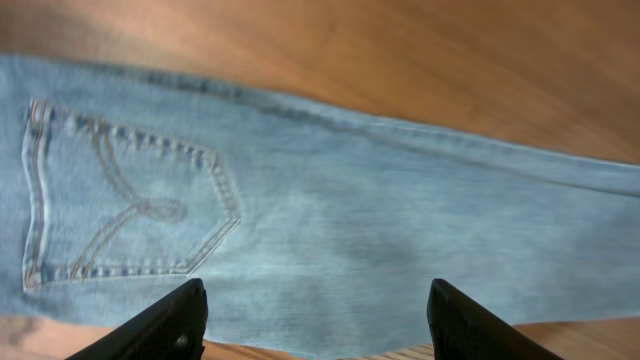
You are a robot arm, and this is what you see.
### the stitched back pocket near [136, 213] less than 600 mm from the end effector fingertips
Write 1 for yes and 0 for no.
1

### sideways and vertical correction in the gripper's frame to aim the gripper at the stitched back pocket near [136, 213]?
left 158 mm / down 75 mm

